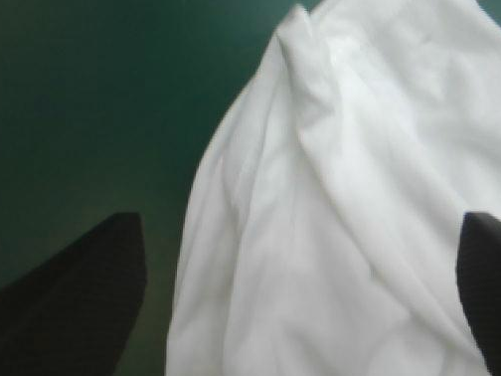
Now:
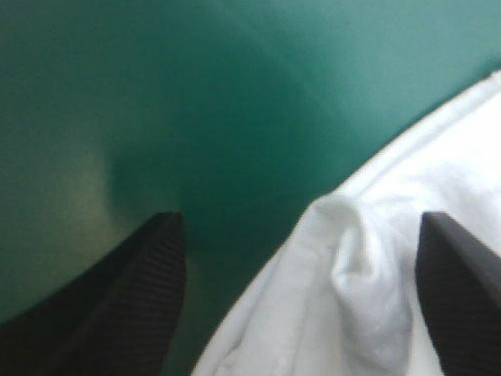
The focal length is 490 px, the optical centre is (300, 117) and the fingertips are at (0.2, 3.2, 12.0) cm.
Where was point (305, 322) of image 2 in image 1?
[272, 100]
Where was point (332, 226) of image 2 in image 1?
[286, 42]
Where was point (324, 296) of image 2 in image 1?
[283, 83]
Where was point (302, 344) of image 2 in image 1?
[271, 112]
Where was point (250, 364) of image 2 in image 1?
[240, 139]
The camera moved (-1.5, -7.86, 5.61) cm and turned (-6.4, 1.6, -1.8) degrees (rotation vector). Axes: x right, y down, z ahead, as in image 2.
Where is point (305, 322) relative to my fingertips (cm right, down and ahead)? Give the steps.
Match in image 1: (272, 100)
Lens distortion: small
With the camera's turn undone = (272, 100) rotated by (6.4, -1.6, 1.8) degrees = (259, 44)
Parallax in y = 44 − 322 = -278 px
Pixels from centre = 44 − 117 = -73 px
Depth = (focal length × move down − pixels from centre × move ahead) / parallax = (490 × (-7.86) − (-73) × 5.61) / (-278) = (-3851.4 − (-409.53)) / (-278) = -3441.87 / (-278) = 12.4 cm
Right of the camera = (x − centre x) × depth / focal length = (305 − 300) × 12.4 / 490 = 0.1 cm
Down from the camera = (y − centre y) × depth / focal length = (322 − 117) × 12.4 / 490 = 5.2 cm
Offset = (right, down, depth) − fingertips = (0.1, 5.2, 12.4) − (0.2, 3.2, 12.0) = (-0.1, 2.0, 0.4) cm
Would closing now pinch that exact spot? no
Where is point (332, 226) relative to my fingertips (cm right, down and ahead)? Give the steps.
Match in image 1: (286, 42)
Lens distortion: small
With the camera's turn undone = (286, 42) rotated by (6.4, -1.6, 1.8) degrees = (275, -16)
Parallax in y = -16 − 226 = -242 px
Pixels from centre = -16 − 117 = -133 px
Depth = (focal length × move down − pixels from centre × move ahead) / parallax = (490 × (-7.86) − (-133) × 5.61) / (-242) = (-3851.4 − (-746.13)) / (-242) = -3105.27 / (-242) = 12.8 cm
Right of the camera = (x − centre x) × depth / focal length = (332 − 300) × 12.8 / 490 = 0.8 cm
Down from the camera = (y − centre y) × depth / focal length = (226 − 117) × 12.8 / 490 = 2.8 cm
Offset = (right, down, depth) − fingertips = (0.8, 2.8, 12.8) − (0.2, 3.2, 12.0) = (0.6, -0.4, 0.8) cm
Would closing now pinch that exact spot? maybe
